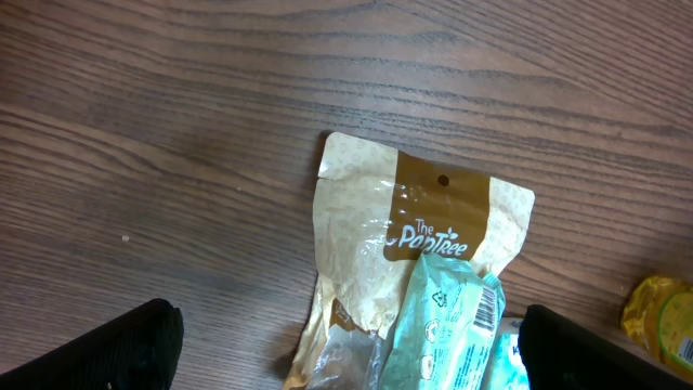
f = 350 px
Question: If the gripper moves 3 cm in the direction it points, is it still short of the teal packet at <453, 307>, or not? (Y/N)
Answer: Y

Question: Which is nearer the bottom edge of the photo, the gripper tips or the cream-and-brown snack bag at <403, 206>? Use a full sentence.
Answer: The gripper tips are closer to the bottom edge than the cream-and-brown snack bag at <403, 206>.

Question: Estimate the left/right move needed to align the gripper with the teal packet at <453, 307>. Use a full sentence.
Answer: To line the gripper up with the teal packet at <453, 307>, it needs to move 6.1 cm to the right.

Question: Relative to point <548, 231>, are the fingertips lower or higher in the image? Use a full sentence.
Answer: In the image, the fingertips appear lower than point <548, 231>.

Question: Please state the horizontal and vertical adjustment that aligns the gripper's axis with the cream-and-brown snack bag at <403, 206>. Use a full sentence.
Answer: The alignment correction needed for the cream-and-brown snack bag at <403, 206> in the tool frame is 3.2 cm to the right and 2.1 cm down.

